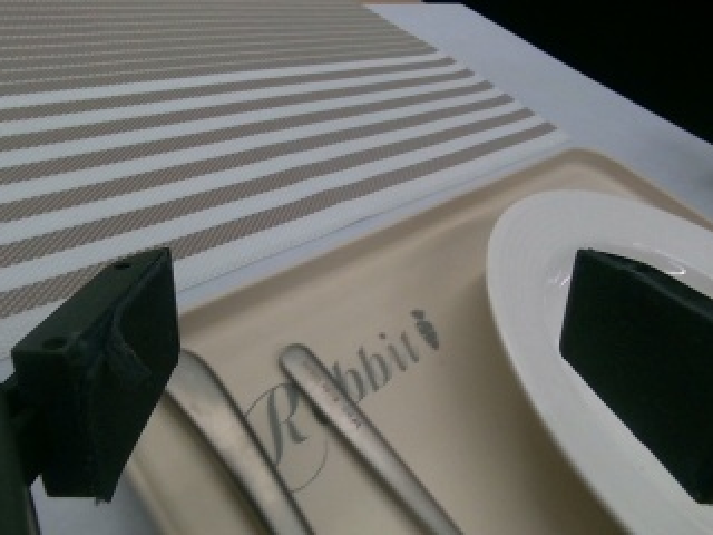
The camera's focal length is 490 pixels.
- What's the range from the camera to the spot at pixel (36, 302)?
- About 6.3 inches.
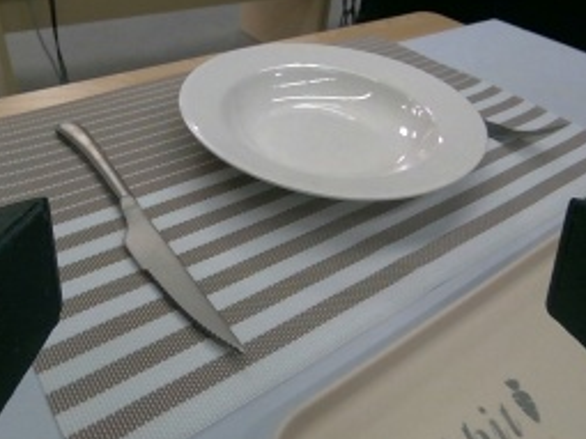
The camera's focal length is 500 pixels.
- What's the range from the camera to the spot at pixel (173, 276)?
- About 10.1 inches.
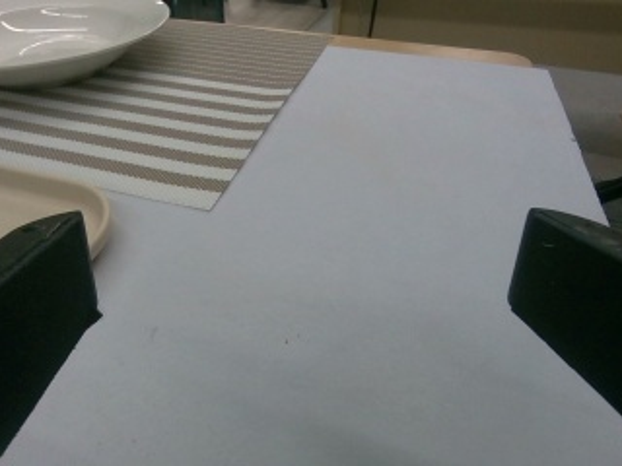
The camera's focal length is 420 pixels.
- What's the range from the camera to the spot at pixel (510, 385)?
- About 5.9 inches.
